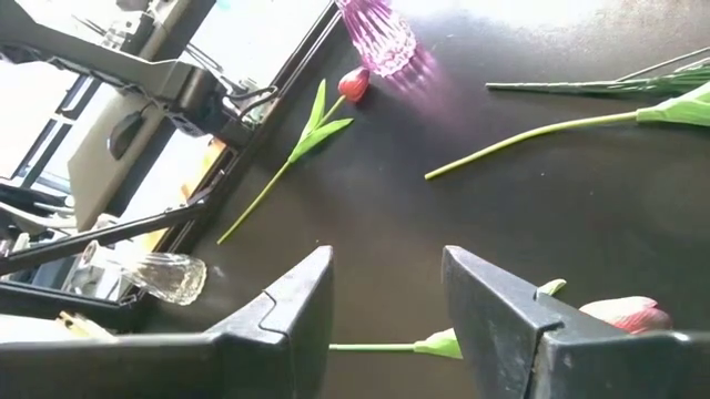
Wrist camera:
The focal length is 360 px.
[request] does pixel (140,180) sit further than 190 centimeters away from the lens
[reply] No.
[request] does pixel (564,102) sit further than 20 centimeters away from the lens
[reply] Yes.
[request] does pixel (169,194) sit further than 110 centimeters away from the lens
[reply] No.
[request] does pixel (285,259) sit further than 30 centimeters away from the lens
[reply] Yes.
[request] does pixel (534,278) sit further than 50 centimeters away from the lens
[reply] No.
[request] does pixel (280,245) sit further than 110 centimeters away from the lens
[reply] No.
